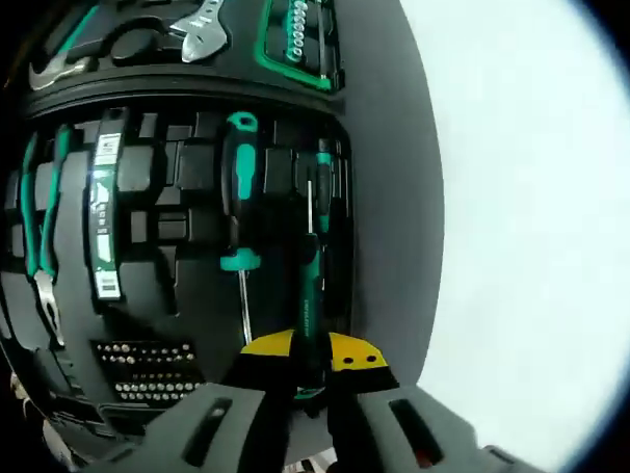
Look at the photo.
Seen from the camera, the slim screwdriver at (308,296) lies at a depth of 12.6 centimetres.
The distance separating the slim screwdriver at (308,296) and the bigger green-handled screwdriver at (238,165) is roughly 9.0 centimetres.
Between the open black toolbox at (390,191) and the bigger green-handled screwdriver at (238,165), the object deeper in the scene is the open black toolbox.
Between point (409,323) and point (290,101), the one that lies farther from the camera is point (409,323).
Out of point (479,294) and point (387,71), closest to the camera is point (387,71).
